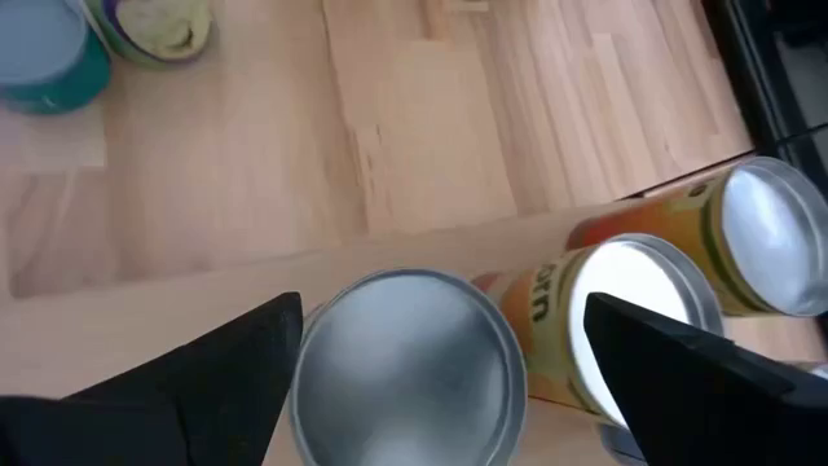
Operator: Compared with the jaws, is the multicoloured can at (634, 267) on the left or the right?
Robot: right
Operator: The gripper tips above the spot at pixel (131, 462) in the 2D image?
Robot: yes
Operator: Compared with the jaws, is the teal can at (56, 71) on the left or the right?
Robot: left
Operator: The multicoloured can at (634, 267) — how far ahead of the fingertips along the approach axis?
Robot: 3.9 cm
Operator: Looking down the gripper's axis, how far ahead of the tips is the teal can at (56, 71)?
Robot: 12.4 cm
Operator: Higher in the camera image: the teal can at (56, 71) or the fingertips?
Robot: the teal can at (56, 71)
